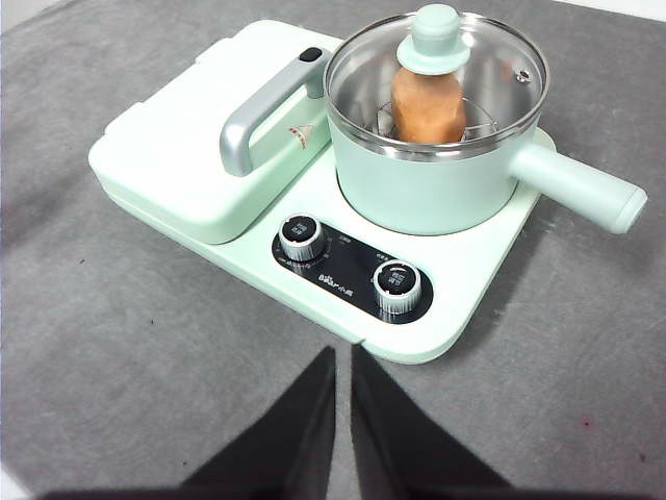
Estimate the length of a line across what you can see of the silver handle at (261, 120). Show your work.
Actual span ≈ 13.1 cm
Endpoints: (223, 162), (326, 51)
Span in the image = √((326 − 223)² + (162 − 51)²) = 151 px
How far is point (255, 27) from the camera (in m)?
0.505
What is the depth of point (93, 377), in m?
0.386
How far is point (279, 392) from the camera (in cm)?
36.2
